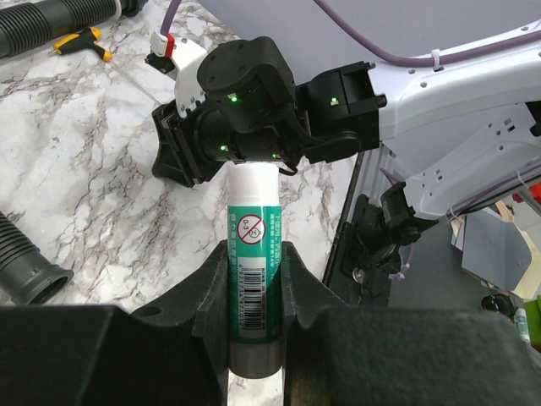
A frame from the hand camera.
Is it more than 0.2 metres from the camera to point x=183, y=211? Write 1 for yes and 0 for no.
Answer:
1
I need to know which is nearer the camera, point x=259, y=287 or point x=139, y=96. Tell me briefly.
Answer:
Going with point x=259, y=287.
For this image, determine the depth of point x=254, y=98. Tell me briefly.
Answer:
Estimated at 0.283 metres.
Let me know how far beyond point x=115, y=244 point x=330, y=61 sits along the viewing direction. Tell me briefly.
Answer:
Point x=330, y=61 sits 0.327 metres further back.
how far away is point x=2, y=189 from the camera in this shot
Tell me briefly.
Answer:
The depth is 0.351 metres.
If you measured straight from point x=183, y=211 to point x=139, y=96 with a ruler, what would you get? Tell me briefly.
Answer:
It comes to 0.197 metres.
Give the 3D distance separating point x=115, y=244 and point x=259, y=287. Tell me briefly.
Answer:
They're about 0.332 metres apart.
